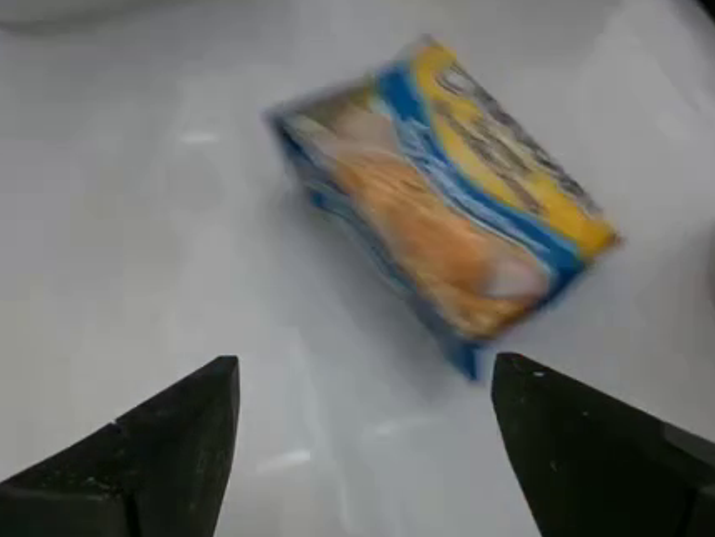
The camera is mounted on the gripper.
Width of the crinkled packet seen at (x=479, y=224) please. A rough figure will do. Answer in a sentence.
The crinkled packet seen at (x=479, y=224) has a width of 12 cm.
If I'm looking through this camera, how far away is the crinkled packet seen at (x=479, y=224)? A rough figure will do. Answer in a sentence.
From the viewpoint of this photo, the crinkled packet seen at (x=479, y=224) is 21 cm away.
